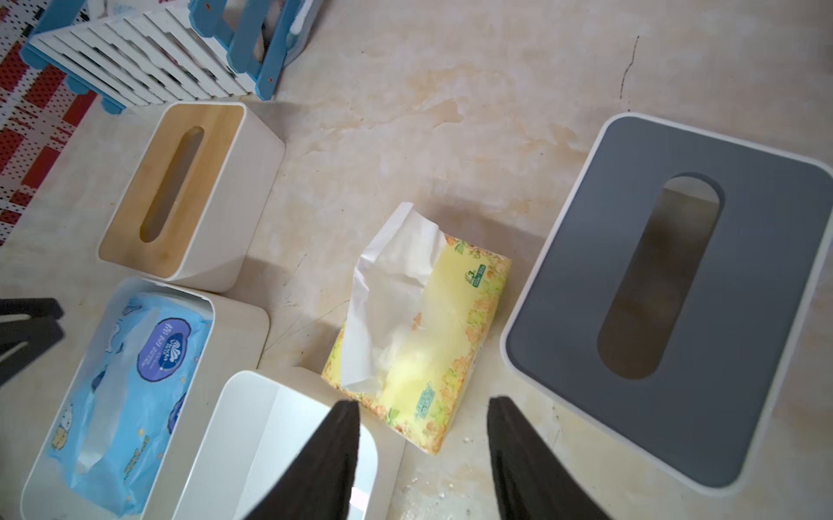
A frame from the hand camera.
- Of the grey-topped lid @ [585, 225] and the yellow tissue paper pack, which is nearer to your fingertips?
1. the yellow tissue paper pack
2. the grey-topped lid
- 1. the yellow tissue paper pack
